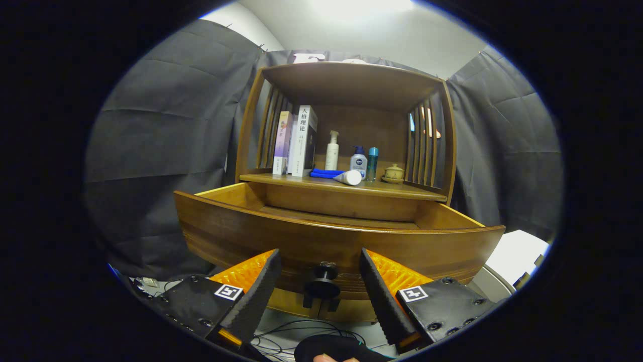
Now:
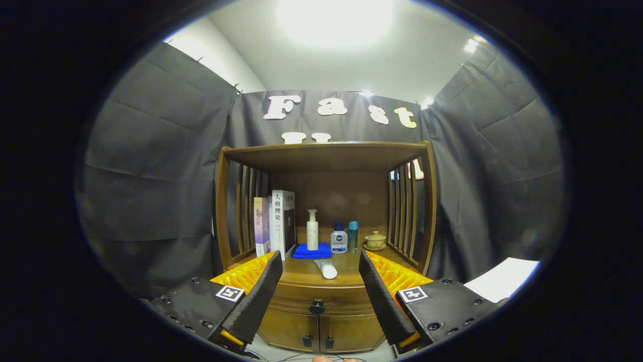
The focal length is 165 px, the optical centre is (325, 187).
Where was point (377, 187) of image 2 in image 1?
[396, 125]
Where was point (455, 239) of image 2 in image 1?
[466, 201]
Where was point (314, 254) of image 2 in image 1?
[333, 174]
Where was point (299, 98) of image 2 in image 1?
[323, 56]
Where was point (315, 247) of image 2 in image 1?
[334, 169]
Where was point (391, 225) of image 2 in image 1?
[409, 161]
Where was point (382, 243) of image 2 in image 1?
[400, 176]
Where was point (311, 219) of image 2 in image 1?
[332, 141]
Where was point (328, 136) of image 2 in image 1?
hidden
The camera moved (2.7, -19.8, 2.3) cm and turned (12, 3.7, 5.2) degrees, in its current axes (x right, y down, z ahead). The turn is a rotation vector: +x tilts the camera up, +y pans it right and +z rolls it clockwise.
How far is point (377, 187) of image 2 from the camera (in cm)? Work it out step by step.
Match in image 1: (396, 125)
Lens distortion: too large to triangulate
Depth by eye ≈ 68.0 cm
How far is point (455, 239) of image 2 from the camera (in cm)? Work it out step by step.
Match in image 1: (466, 201)
Lens distortion: too large to triangulate
Depth by eye ≈ 77.3 cm
